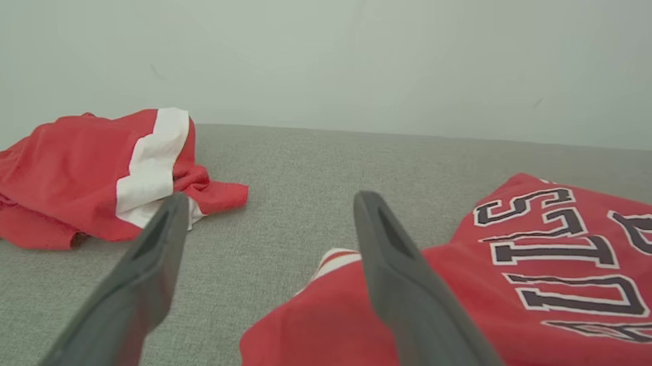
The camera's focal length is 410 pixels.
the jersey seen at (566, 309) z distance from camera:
8.0 inches
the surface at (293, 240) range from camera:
11.2 inches
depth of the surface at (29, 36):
22.8 inches
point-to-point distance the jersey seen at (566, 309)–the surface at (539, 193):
4.2 inches
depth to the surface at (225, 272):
10.0 inches
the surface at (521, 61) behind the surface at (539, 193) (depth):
11.9 inches
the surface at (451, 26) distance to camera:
22.6 inches
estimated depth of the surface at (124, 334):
2.6 inches
